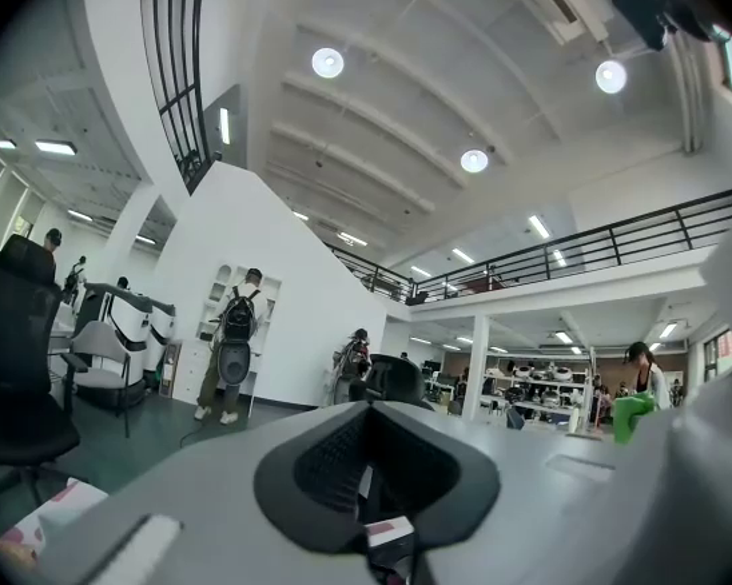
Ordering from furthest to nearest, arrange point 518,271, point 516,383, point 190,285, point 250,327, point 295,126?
point 295,126 → point 518,271 → point 516,383 → point 190,285 → point 250,327

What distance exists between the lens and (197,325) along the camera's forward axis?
7.347 feet

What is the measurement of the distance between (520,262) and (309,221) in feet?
22.665

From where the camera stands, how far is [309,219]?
7.336 m

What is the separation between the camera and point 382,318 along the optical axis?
3.893 m

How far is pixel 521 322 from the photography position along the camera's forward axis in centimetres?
384.9

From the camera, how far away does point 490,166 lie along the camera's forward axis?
443.6 centimetres

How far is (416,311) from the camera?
5645mm

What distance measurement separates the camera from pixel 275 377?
8.779 feet

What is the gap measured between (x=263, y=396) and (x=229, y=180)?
3.503 m

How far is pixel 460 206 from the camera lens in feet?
17.747

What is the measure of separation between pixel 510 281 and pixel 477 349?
1.740 metres

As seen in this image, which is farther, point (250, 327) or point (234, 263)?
point (234, 263)

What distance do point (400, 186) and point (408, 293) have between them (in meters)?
3.276

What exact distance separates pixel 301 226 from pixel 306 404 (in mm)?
2942

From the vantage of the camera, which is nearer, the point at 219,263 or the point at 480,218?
the point at 219,263

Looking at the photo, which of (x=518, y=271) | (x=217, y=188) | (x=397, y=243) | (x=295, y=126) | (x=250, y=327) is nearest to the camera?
(x=250, y=327)

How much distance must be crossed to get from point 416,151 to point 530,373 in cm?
563.4

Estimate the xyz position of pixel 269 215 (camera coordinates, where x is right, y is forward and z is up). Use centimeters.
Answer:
(-159.0, 306.5, 128.0)

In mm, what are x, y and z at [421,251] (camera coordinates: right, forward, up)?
(1843, 6557, 1378)

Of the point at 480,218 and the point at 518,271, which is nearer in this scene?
the point at 518,271

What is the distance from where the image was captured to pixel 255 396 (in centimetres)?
247.2

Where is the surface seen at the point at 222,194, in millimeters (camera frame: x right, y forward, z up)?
(-2326, 2735, 1628)
